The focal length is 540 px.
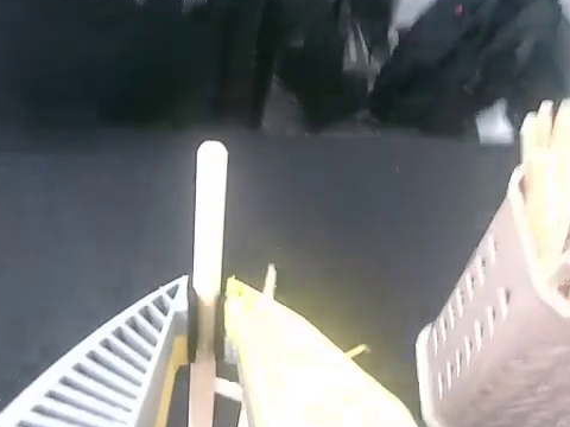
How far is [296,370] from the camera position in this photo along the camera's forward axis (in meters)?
0.097

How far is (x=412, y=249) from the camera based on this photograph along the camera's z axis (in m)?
0.408

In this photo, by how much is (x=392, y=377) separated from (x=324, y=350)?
258 millimetres

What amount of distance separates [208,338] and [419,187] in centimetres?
34.0

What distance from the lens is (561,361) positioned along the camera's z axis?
0.238m

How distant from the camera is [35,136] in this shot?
1.566ft

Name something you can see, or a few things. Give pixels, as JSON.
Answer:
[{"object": "slim wooden chopstick", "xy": [210, 224]}]

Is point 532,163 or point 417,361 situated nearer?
point 532,163

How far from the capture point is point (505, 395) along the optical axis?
0.897 ft

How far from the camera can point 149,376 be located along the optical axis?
0.093 metres

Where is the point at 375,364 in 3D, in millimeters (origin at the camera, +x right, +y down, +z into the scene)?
(57, 96, 348)

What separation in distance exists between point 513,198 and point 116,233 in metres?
0.282

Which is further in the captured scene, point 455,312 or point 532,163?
point 455,312

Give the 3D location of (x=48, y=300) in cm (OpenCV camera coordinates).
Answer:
(-16.3, 6.0, 36.7)

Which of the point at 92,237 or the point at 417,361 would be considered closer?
the point at 417,361

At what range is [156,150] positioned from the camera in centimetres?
47.1

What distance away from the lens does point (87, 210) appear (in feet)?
1.386

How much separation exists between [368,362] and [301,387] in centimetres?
27.0
